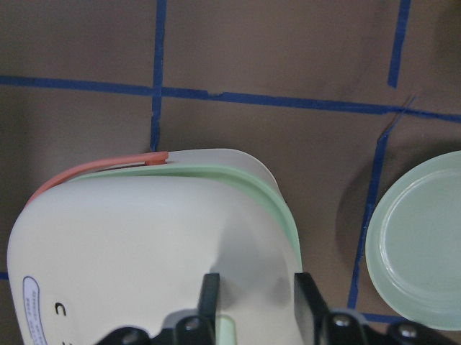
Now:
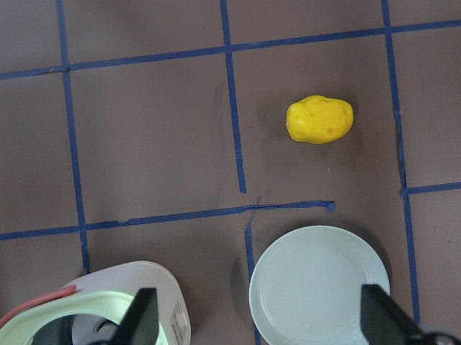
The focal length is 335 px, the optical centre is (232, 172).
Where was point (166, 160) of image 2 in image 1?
[293, 15]
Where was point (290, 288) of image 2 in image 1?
[421, 228]
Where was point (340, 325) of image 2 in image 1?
out of view
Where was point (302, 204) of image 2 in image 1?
out of view
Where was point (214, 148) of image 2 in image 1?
[367, 10]
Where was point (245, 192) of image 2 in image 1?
[394, 85]
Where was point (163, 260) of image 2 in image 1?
[257, 157]
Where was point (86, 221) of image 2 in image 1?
[164, 84]
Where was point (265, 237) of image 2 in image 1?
[404, 154]
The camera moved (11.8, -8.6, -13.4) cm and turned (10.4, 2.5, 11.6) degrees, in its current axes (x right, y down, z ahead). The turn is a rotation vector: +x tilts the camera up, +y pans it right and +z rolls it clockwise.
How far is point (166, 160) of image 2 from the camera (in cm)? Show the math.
Same point in image 1: (293, 15)
Lens distortion: small
Corrected for the turn = (293, 15) rotated by (-10.4, -2.5, -11.6) degrees = (250, 77)
Disparity in x = 250 - 166 = 84 px
Pixels from centre = 250 - 232 = 18 px
Depth = (focal length * move right - pixels from centre * move ahead) / disparity = (335 * 11.8 - 18 * (-13.4)) / 84 = (3953 - (-241.2)) / 84 = 4194.2 / 84 = 49.9 cm
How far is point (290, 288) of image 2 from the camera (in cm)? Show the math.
Same point in image 1: (421, 228)
Lens distortion: small
Corrected for the turn = (421, 228) rotated by (-10.4, -2.5, -11.6) degrees = (422, 251)
Disparity in x = 422 - 290 = 132 px
Pixels from centre = 422 - 232 = 190 px
Depth = (focal length * move right - pixels from centre * move ahead) / disparity = (335 * 11.8 - 190 * (-13.4)) / 132 = (3953 - (-2546)) / 132 = 6499 / 132 = 49.2 cm
